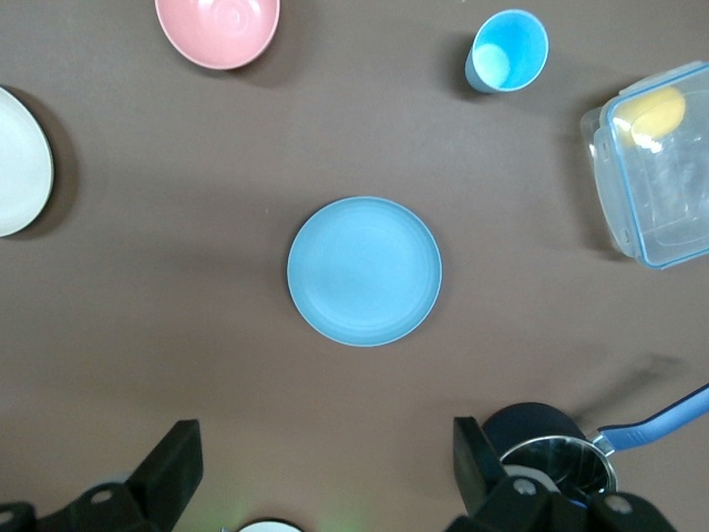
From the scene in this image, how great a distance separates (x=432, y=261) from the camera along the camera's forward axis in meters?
0.567

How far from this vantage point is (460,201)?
55.4 cm

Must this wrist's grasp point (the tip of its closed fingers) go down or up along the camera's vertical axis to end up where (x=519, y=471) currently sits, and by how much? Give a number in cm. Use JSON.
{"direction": "down", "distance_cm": 20.1}

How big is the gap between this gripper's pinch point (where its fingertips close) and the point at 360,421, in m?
0.494

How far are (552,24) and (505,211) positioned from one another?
0.224m

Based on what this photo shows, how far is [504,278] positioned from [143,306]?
0.498m

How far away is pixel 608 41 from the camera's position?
506 mm

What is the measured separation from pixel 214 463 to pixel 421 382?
1.110 ft

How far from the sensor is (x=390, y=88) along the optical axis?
0.524 metres

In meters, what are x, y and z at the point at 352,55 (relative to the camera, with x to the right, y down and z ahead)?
(-0.005, -0.257, 0.517)

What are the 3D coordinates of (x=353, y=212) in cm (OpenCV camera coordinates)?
(-0.4, -7.2, 55.5)

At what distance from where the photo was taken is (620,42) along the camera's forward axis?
1.660 ft

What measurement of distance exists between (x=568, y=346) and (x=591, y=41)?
39.0 cm

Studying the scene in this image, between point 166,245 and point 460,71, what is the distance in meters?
0.439

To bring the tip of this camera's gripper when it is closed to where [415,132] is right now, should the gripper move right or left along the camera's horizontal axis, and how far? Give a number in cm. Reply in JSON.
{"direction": "right", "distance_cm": 8.4}

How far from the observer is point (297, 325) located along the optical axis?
0.597 metres

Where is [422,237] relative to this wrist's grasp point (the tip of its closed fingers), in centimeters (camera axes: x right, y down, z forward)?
(9.6, -9.9, 39.7)

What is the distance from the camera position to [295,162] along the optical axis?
0.548 m

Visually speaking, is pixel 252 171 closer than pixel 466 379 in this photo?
Yes

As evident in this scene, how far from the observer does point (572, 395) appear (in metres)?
0.611

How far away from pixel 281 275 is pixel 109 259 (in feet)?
0.779

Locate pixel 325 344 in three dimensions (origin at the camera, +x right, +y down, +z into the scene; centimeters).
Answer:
(-4.5, 10.7, 60.3)

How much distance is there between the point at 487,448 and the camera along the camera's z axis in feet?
0.410

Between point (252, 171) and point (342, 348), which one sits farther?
point (342, 348)

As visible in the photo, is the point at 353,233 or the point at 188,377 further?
the point at 188,377
